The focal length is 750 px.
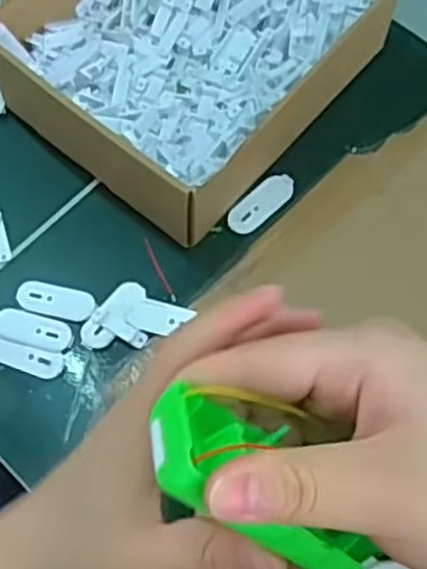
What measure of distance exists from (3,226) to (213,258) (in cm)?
13.6

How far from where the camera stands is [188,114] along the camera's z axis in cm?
49.5

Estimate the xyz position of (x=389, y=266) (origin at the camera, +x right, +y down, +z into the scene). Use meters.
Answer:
(0.107, -0.010, 0.473)

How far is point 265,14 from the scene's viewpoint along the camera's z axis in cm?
51.4

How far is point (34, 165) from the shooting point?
1.635 ft

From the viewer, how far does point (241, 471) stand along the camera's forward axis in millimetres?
204

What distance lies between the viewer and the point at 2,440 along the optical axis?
1.410ft

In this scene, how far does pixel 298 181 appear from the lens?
1.619 ft

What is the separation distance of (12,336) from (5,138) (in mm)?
147

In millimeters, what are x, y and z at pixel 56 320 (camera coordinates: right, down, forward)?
(-96, 22, 448)

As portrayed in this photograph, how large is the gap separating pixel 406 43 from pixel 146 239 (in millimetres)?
227

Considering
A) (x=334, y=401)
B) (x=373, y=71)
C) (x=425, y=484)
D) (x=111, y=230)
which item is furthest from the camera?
(x=373, y=71)

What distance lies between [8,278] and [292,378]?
0.911 feet

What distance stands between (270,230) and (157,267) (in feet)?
0.25

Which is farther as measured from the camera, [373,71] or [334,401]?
[373,71]

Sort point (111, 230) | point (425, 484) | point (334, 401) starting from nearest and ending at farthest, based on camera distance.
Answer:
point (425, 484) < point (334, 401) < point (111, 230)

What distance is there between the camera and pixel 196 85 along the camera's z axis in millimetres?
510

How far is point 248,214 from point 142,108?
0.10 m

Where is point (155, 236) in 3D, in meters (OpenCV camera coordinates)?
(-0.038, -0.030, 0.480)

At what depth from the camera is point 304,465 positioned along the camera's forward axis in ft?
0.69

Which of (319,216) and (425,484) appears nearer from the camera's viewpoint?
(425,484)

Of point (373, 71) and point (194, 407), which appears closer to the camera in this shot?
point (194, 407)

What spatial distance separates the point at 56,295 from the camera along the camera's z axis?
454 millimetres
